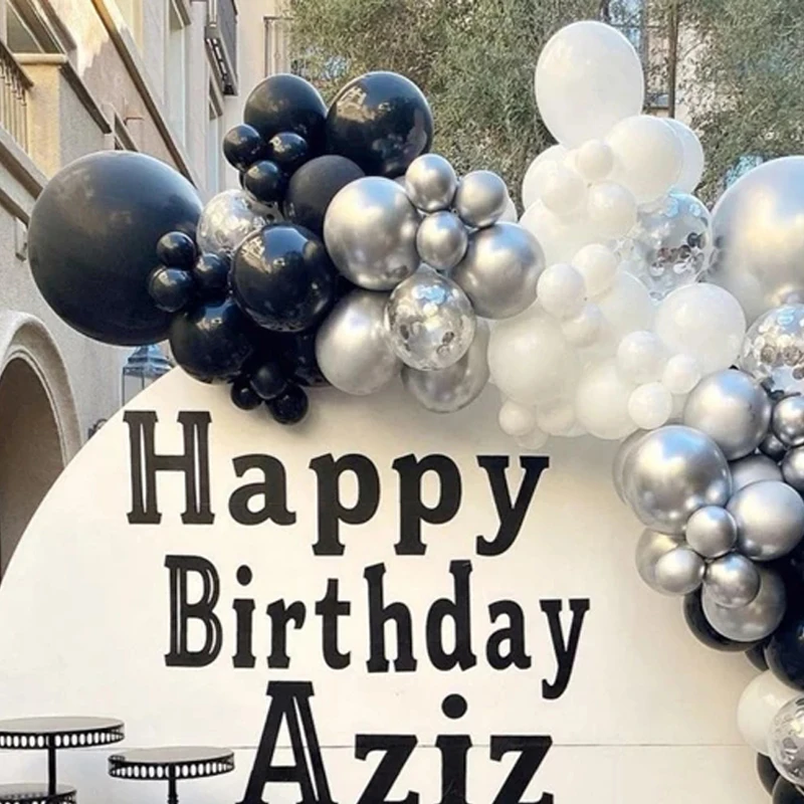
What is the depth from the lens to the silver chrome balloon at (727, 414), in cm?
219.3
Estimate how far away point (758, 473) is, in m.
2.193
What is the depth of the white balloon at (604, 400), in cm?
226.6
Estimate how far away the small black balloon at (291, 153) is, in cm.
235.2
